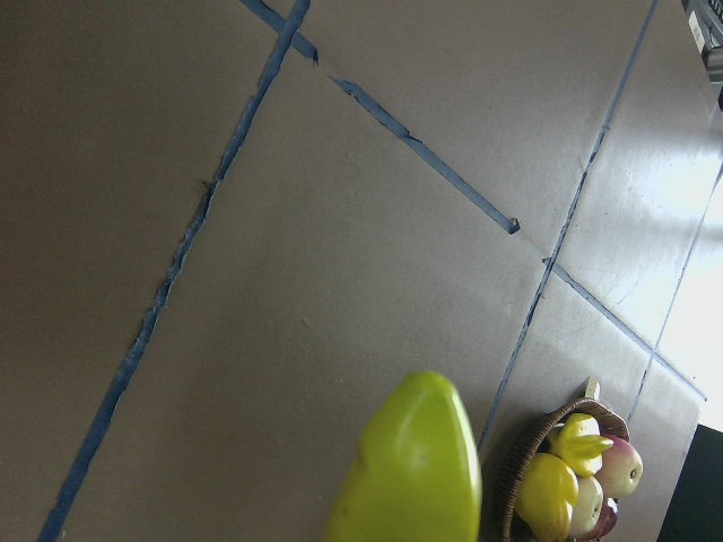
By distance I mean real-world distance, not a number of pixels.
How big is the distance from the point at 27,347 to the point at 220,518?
182mm

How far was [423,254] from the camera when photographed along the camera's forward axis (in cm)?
45.2

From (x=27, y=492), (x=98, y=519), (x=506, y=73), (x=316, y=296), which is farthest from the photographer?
(x=506, y=73)

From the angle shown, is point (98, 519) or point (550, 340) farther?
point (550, 340)

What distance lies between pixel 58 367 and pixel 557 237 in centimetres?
49.9

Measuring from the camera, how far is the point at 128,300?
299 millimetres

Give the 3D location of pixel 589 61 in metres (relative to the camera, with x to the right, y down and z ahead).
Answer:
(0.243, -0.228, 0.562)

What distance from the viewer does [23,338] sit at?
0.879 ft

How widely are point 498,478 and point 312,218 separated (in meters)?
0.402

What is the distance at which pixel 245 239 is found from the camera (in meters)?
0.339

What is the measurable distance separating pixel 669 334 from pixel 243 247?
0.821 meters

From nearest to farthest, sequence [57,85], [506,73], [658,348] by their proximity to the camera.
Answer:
[57,85]
[506,73]
[658,348]

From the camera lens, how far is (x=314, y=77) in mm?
349

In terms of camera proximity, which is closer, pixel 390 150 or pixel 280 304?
pixel 280 304

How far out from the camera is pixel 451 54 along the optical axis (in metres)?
0.427

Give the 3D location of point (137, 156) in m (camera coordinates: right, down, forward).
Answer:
(-0.123, -0.064, 0.287)

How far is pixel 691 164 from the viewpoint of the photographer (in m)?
0.810

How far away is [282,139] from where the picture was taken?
34.2cm

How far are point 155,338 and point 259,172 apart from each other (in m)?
0.120

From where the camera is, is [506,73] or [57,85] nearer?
[57,85]

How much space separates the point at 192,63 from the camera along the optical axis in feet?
0.973

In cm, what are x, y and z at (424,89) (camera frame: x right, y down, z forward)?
(4.9, -14.5, 41.5)

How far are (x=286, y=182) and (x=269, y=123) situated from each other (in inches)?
1.54
